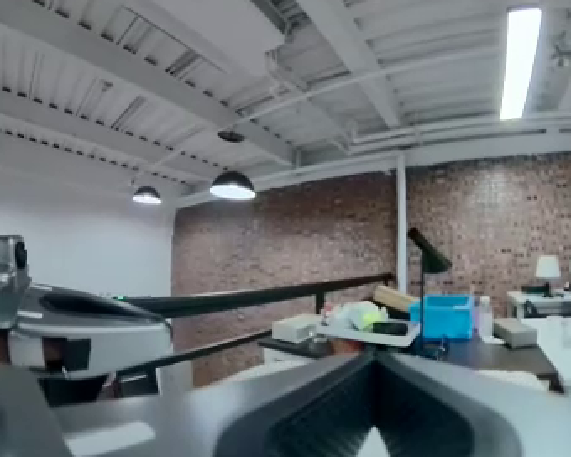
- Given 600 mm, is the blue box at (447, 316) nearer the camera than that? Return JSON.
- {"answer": false}
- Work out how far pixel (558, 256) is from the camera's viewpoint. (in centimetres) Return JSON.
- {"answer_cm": 162.0}
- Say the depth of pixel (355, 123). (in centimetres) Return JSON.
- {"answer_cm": 301.7}
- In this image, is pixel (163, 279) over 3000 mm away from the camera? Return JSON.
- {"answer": true}
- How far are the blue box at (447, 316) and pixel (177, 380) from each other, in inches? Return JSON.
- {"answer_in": 254.2}
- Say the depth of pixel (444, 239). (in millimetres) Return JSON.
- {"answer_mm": 2535}
